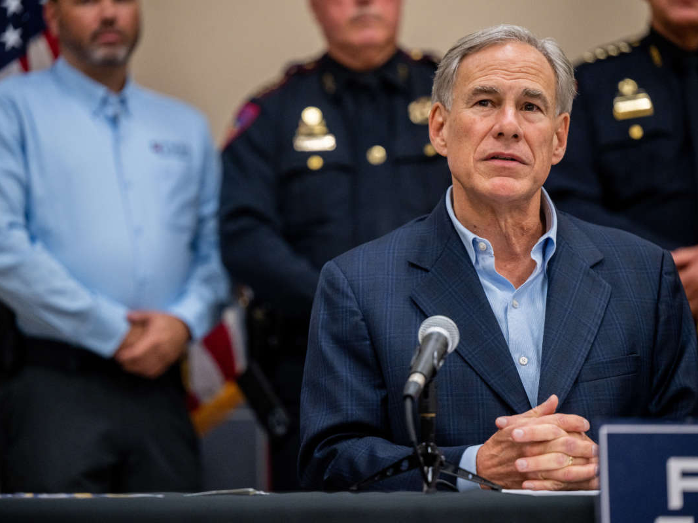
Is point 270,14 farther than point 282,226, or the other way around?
point 270,14

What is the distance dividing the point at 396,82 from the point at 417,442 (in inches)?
154

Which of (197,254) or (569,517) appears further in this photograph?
(197,254)

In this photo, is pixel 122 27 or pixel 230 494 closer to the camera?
pixel 230 494

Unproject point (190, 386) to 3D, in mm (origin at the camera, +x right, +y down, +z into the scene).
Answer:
(-697, 549, 9089)

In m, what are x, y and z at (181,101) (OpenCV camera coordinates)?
(-0.73, -0.70, 9.03)

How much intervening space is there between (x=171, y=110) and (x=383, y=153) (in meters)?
1.12

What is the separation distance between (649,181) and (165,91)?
12.4 feet

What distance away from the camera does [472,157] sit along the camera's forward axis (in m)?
4.88

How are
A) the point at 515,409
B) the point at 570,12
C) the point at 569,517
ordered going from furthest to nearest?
the point at 570,12 > the point at 515,409 > the point at 569,517

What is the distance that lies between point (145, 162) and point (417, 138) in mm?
1006

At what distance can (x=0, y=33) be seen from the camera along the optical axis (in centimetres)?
792

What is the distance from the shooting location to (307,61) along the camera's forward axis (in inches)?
316

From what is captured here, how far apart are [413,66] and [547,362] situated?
10.5 feet

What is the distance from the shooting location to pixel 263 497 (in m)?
3.39

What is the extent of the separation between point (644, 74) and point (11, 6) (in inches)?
101

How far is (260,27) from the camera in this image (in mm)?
10057

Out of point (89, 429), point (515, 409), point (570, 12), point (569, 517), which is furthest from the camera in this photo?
point (570, 12)

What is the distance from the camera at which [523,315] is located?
4.79 metres

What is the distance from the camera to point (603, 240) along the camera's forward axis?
16.8 feet

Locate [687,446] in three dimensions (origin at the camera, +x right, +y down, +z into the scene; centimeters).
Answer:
(51, 28, 314)

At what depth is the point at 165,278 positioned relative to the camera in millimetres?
7288

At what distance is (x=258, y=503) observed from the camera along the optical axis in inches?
131
